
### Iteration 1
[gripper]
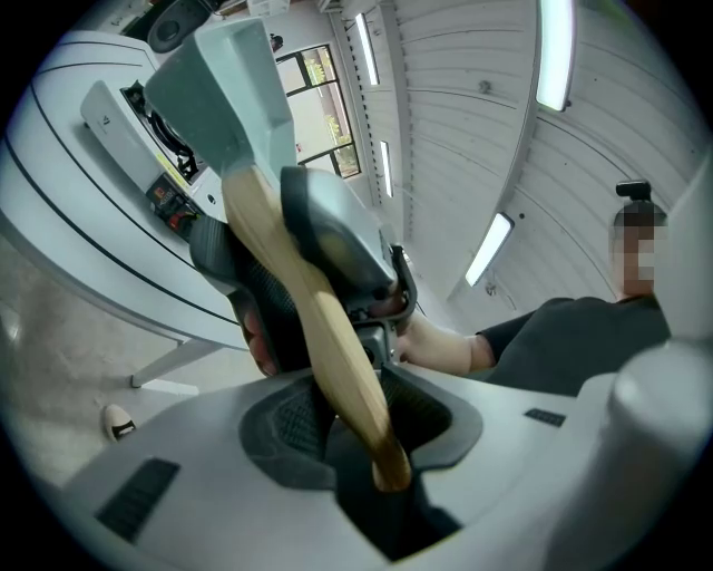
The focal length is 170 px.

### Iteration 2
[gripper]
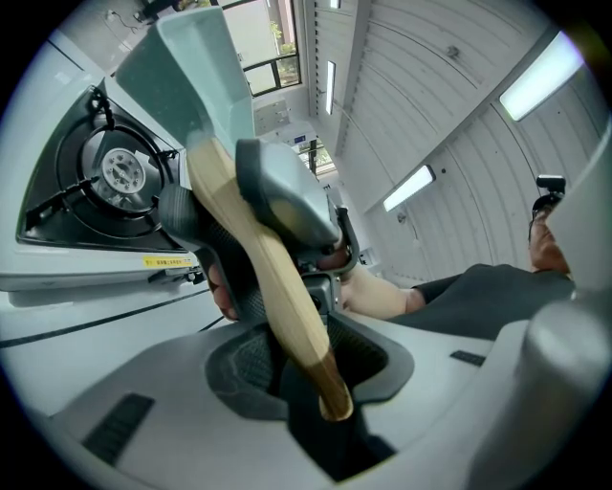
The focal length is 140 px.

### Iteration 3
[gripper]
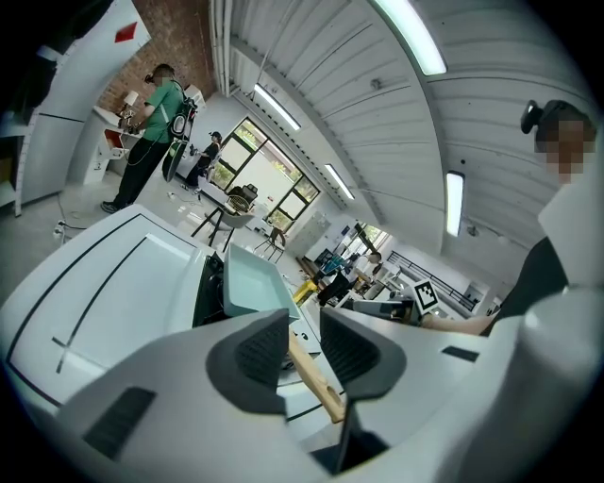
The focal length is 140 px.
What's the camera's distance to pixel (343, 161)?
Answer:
About 2.72 m
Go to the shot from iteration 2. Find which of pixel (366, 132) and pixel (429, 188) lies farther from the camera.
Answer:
Pixel (366, 132)
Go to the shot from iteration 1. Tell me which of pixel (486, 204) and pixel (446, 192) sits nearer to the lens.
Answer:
Pixel (486, 204)
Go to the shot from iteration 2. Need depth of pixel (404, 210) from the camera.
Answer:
About 2.03 m
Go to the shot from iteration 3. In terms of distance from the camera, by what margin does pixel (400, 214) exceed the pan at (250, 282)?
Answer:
About 2.64 m
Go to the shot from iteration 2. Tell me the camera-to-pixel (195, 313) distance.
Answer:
About 0.24 m
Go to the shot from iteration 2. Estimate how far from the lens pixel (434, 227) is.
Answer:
About 1.70 m
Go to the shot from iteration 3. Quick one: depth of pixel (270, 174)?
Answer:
About 4.03 m
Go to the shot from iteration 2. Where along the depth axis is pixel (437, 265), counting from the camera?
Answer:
About 1.84 m
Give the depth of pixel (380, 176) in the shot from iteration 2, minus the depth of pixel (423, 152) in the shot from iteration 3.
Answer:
1.17 m
